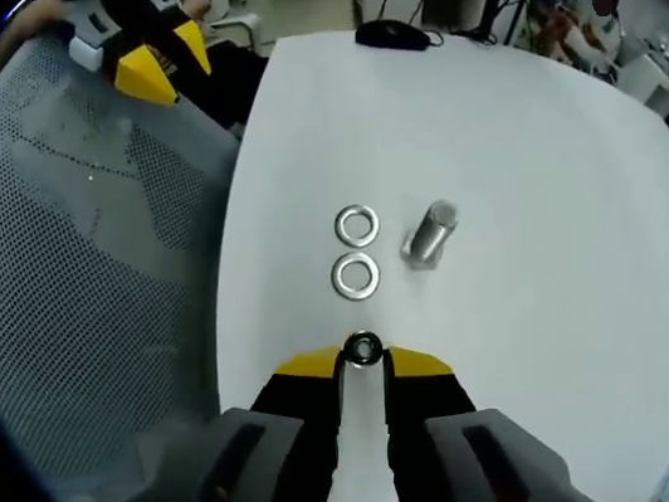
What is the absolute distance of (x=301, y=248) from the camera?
0.216 metres

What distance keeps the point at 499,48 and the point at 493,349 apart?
50.7cm

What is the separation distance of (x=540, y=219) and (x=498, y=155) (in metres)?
0.082

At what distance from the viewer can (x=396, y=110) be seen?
261 mm

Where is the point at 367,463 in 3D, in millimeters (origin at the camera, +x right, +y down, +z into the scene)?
(22, 165, 156)

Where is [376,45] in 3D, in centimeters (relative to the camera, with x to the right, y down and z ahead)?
(5.9, -30.8, 31.1)

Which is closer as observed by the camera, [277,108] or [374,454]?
[374,454]

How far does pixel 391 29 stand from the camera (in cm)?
29.0

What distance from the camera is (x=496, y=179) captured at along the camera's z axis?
224 mm

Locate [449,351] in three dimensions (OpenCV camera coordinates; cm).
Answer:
(8.6, 7.8, 18.0)

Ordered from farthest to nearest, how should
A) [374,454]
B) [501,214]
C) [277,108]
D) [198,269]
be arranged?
[277,108], [198,269], [501,214], [374,454]

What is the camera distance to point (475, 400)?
164 millimetres

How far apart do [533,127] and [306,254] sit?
32.3 cm

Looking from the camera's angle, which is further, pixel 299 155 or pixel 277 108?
pixel 277 108

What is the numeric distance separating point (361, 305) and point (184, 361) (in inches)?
7.02

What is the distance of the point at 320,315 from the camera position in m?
0.198

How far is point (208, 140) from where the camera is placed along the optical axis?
23.9 centimetres

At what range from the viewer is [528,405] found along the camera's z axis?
0.154m

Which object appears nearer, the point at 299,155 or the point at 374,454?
the point at 374,454

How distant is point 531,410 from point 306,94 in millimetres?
408

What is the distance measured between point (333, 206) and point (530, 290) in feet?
0.627

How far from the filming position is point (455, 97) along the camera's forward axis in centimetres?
26.5

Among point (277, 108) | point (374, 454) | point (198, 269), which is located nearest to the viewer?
point (374, 454)
